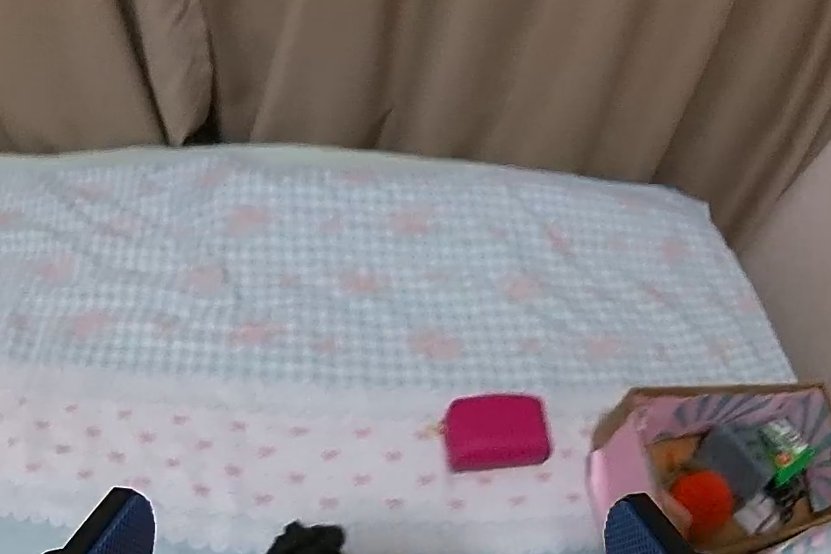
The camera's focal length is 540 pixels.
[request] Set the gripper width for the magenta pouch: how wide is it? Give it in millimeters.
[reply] 75 mm.
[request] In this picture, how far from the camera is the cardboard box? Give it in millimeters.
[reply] 492 mm.
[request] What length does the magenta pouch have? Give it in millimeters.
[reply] 109 mm.
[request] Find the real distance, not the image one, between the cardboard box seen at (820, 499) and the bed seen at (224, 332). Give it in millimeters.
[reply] 766 mm.
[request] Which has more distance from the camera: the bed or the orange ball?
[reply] The bed.
